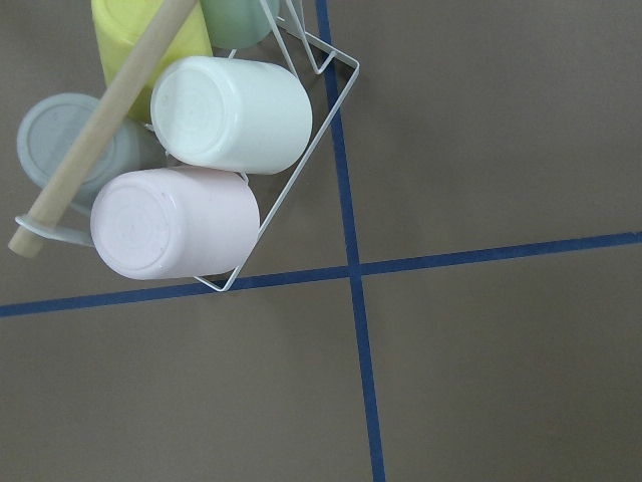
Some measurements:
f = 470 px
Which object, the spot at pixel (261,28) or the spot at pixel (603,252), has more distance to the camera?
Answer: spot at pixel (603,252)
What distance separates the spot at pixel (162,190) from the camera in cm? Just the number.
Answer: 23.8
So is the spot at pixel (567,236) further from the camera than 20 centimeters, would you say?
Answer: yes
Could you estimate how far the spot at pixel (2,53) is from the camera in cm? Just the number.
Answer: 42.2
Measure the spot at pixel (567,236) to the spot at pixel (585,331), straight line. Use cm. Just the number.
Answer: 7.9
